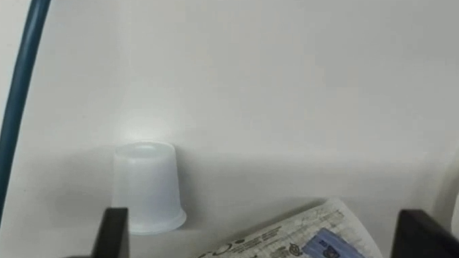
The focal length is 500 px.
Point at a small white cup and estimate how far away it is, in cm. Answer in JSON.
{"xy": [144, 160], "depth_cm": 28.0}
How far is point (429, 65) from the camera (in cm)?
30.5
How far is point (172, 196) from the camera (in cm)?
29.5
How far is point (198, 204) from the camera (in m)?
0.340
